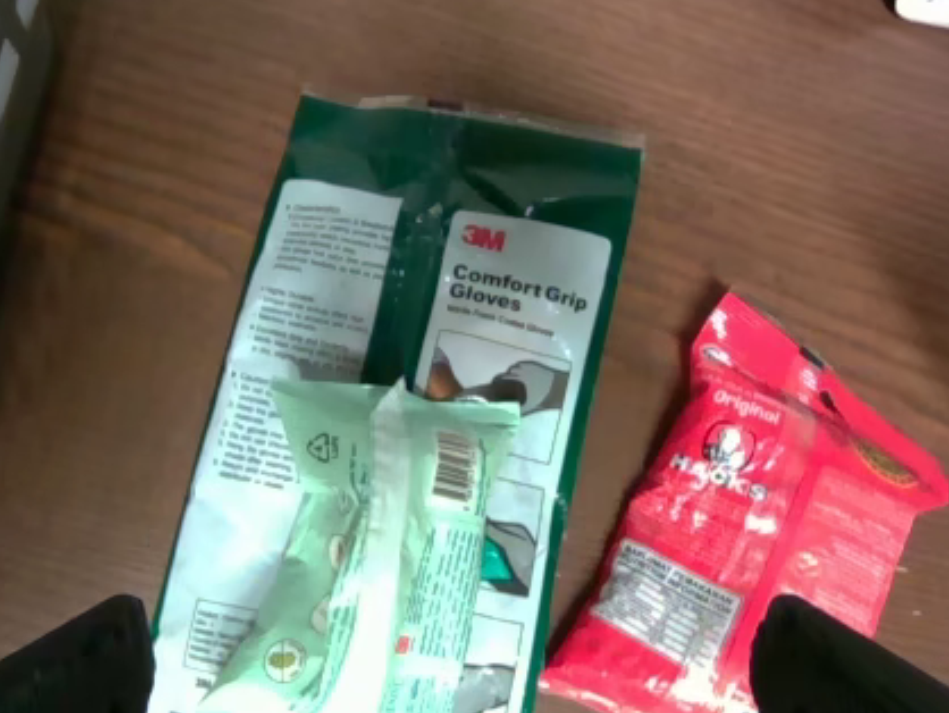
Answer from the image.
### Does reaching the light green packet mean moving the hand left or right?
Left.

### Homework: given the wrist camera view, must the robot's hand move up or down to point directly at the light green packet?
Down.

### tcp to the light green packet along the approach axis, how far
85 mm.

